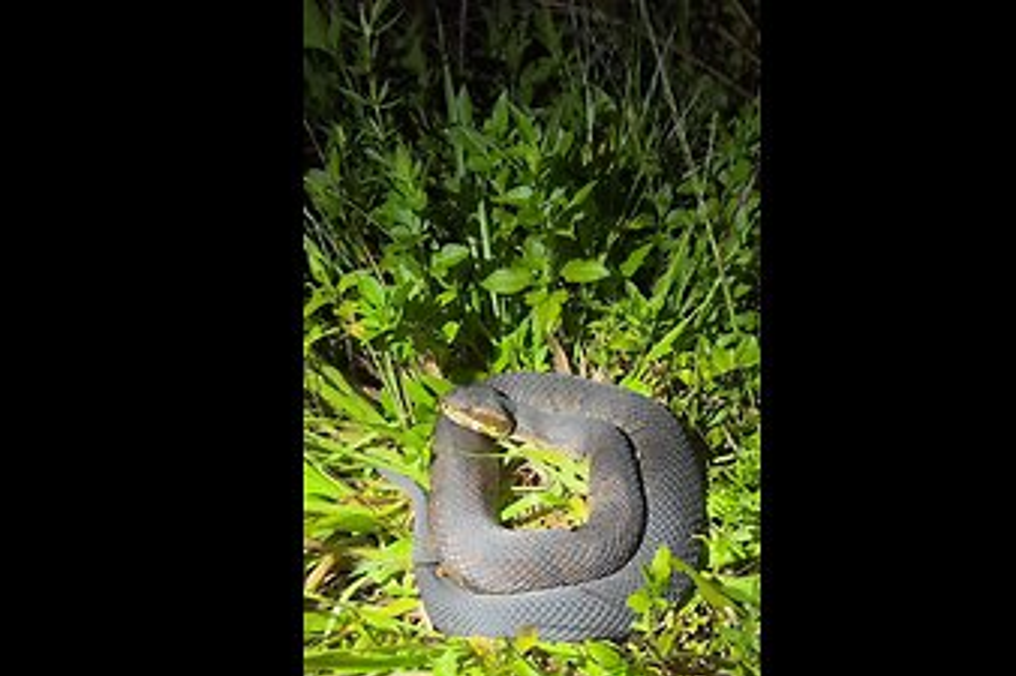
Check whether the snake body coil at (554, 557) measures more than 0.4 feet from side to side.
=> yes
